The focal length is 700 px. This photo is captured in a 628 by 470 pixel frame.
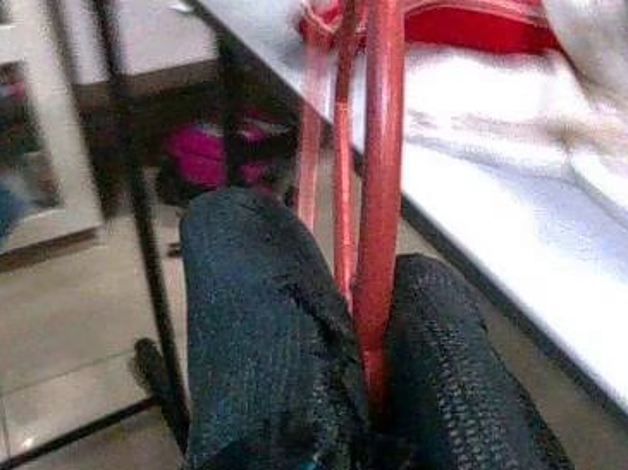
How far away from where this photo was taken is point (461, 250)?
30.7 cm

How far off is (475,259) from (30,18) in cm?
98.0

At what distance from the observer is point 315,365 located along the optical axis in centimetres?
6.1

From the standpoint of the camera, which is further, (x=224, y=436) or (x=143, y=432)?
(x=143, y=432)

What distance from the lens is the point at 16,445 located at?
1011mm

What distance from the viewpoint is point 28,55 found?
109.8cm

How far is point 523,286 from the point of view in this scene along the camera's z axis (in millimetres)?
288

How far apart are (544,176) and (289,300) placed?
0.303m

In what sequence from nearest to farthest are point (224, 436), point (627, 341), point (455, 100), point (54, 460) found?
1. point (224, 436)
2. point (627, 341)
3. point (455, 100)
4. point (54, 460)

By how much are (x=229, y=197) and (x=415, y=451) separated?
0.037 meters

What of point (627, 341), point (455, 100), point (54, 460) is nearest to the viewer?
point (627, 341)

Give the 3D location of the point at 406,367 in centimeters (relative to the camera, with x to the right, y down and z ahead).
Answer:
(0.9, 1.3, 6.9)

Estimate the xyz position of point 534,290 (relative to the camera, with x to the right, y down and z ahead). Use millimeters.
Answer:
(88, 22, 286)

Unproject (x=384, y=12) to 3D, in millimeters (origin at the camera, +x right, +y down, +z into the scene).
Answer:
(8, -24, 75)

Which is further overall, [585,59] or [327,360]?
[585,59]

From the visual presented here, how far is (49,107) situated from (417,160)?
0.957 m

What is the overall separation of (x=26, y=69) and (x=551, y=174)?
0.986 m

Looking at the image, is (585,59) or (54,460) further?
(54,460)

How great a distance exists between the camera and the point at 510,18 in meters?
0.432

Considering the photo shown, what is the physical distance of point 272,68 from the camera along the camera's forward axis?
44.2 cm

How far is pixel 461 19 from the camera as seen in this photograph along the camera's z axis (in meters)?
0.444

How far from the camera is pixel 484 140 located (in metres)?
0.367
